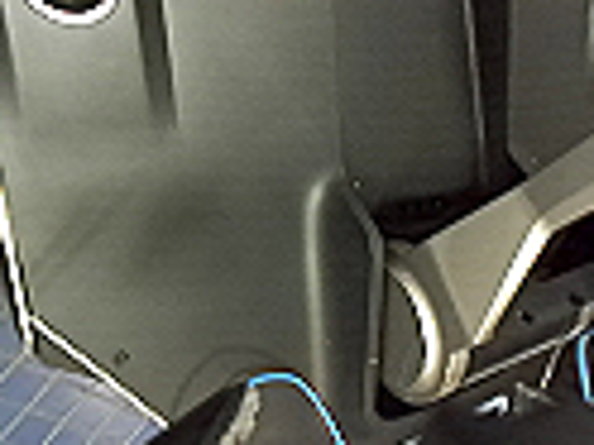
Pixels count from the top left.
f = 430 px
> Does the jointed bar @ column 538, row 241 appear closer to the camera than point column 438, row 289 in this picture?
Yes
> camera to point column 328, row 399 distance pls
Approx. 0.350 metres
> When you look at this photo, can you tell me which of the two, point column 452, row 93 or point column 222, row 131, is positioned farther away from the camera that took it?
Point column 452, row 93
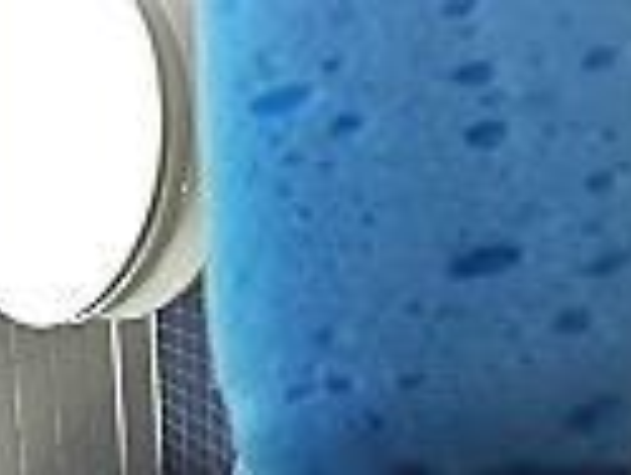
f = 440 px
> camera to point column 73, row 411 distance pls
Approx. 0.991 metres
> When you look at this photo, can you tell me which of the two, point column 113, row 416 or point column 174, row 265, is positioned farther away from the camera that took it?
Point column 113, row 416
